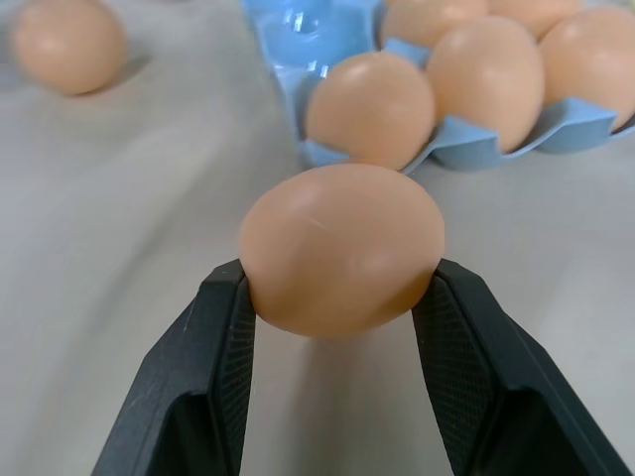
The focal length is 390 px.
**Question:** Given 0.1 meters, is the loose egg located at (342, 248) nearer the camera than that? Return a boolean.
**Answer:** true

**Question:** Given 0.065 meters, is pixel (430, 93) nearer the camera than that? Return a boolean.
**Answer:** false

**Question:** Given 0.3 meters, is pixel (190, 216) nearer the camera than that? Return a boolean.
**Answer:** true

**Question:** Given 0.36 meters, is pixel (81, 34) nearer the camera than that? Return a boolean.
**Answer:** true

